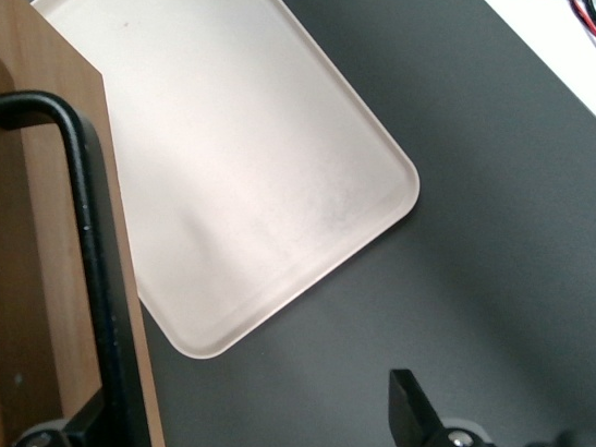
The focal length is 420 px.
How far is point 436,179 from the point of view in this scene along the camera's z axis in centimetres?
38.8

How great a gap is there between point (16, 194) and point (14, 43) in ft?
0.21

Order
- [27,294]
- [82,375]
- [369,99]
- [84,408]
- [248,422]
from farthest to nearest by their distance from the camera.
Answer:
[369,99]
[248,422]
[82,375]
[27,294]
[84,408]

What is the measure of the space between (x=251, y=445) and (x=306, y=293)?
145 mm

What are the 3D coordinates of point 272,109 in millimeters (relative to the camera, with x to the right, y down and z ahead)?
(-24, -107, 396)

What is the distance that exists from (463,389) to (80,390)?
0.33 meters

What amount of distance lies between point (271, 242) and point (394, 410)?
266 mm

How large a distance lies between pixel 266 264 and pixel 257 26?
0.747 feet

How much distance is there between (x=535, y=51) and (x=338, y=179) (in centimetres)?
22.6

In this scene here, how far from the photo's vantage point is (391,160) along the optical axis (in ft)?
1.28

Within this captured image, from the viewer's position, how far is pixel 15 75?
154 mm

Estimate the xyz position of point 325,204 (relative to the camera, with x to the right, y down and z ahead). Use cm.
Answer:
(2.5, -1.7, 38.7)

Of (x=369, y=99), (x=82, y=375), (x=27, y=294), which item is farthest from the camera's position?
(x=369, y=99)

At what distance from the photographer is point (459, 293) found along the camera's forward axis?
37.8 centimetres

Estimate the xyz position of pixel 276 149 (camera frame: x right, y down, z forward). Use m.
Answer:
(-0.020, -0.068, 0.393)

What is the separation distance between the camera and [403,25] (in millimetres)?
403

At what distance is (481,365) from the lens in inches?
14.62

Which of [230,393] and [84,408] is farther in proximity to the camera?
[230,393]

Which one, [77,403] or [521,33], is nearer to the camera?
[77,403]

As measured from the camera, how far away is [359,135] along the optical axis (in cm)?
39.2

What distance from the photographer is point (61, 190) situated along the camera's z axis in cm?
17.4

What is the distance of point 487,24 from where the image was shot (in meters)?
0.40
